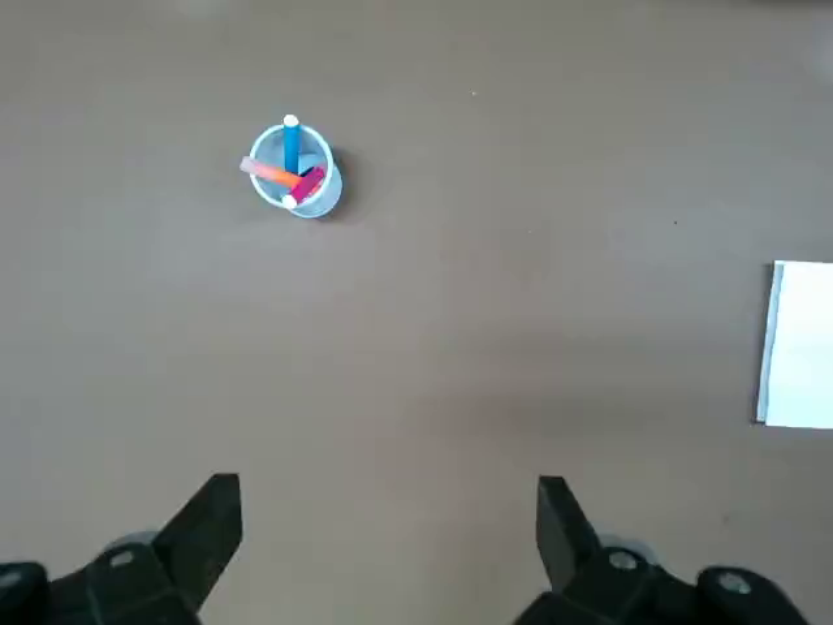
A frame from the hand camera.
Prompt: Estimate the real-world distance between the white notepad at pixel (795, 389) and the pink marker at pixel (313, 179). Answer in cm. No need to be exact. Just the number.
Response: 66

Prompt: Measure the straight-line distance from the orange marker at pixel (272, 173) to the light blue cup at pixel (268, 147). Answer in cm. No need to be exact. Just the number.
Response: 4

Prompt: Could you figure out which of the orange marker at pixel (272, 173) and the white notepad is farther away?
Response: white notepad

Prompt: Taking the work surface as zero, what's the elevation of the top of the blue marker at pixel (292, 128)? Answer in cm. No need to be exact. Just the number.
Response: 12

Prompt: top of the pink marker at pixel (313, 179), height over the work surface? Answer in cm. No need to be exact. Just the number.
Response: 12

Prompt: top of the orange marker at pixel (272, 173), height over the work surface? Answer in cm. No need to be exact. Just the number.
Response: 12

